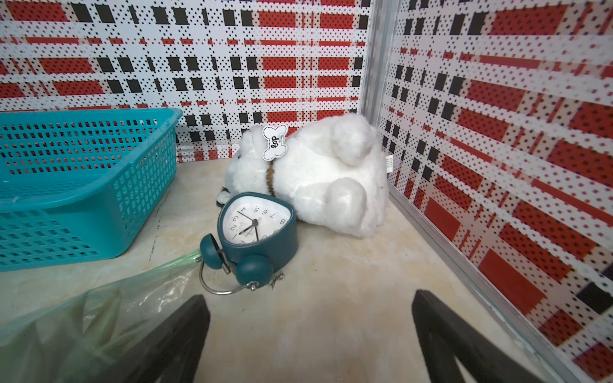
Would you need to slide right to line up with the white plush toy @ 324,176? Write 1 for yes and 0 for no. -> 1
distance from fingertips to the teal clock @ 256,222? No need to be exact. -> 16 cm
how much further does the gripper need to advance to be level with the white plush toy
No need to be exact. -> 17 cm
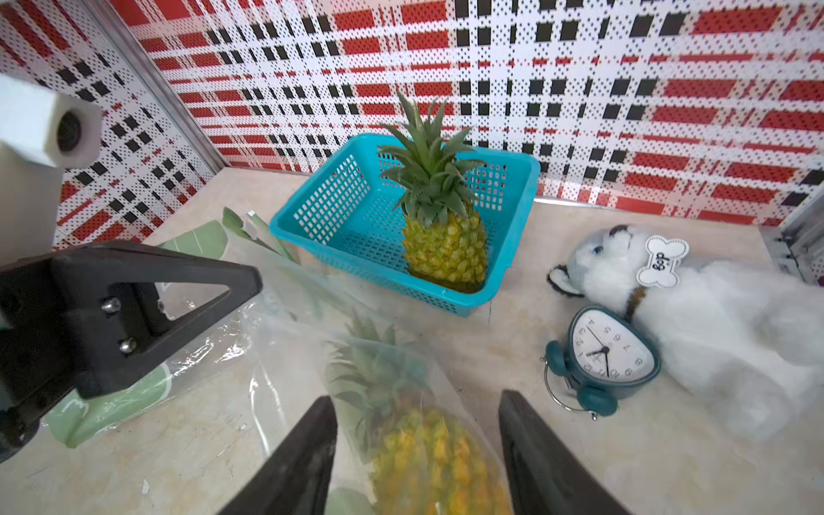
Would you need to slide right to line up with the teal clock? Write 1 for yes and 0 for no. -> 1
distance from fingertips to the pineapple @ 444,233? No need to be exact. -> 24 cm
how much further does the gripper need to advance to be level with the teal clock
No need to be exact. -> 16 cm
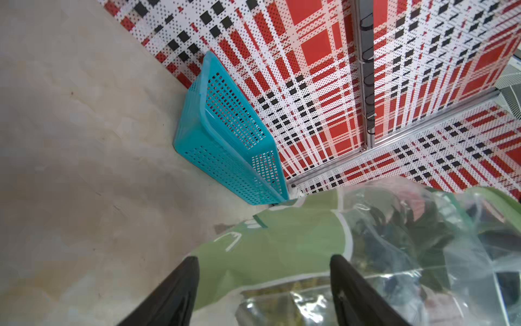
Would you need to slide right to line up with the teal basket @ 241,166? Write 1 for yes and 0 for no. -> 0
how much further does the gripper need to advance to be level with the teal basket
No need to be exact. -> 25 cm
